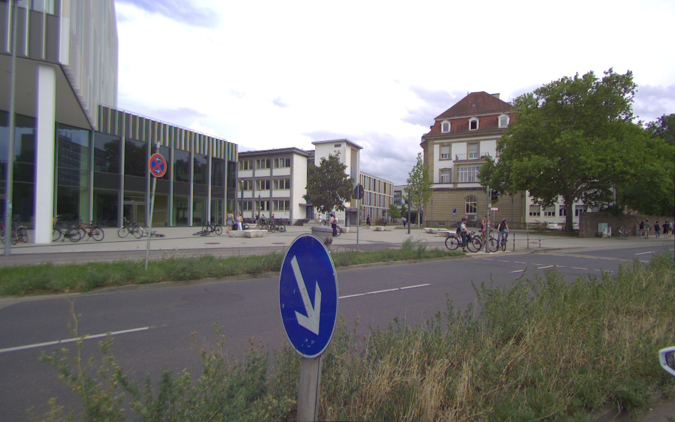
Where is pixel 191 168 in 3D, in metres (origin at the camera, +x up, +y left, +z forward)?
(4.63, 16.10, 37.38)

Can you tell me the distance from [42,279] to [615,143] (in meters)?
42.7

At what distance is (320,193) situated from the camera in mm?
23846

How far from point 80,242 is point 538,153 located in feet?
131

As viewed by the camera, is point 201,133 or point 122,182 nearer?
point 122,182

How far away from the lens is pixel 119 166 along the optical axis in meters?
30.7

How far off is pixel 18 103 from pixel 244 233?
16840 millimetres

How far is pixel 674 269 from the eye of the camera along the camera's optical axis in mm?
6188

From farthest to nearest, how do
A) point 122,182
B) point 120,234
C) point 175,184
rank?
point 175,184 > point 122,182 > point 120,234

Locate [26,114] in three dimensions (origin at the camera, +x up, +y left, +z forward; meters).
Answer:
(6.82, 22.41, 24.73)

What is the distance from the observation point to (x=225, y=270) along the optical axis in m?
9.14

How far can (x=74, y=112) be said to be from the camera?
24.5 m

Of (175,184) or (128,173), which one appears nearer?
(128,173)

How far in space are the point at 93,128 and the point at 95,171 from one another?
11.1ft

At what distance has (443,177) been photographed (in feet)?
192

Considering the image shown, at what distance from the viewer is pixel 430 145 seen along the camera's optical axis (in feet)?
194

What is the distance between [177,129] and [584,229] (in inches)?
1625

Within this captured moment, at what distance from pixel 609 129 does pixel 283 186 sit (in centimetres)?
4093

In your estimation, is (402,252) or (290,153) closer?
(402,252)

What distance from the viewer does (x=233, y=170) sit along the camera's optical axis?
57362mm

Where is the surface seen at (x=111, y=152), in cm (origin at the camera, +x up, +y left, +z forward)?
(514, 2002, 3030)

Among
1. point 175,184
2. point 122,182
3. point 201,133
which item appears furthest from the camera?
point 201,133

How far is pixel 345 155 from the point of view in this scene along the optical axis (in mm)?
54681
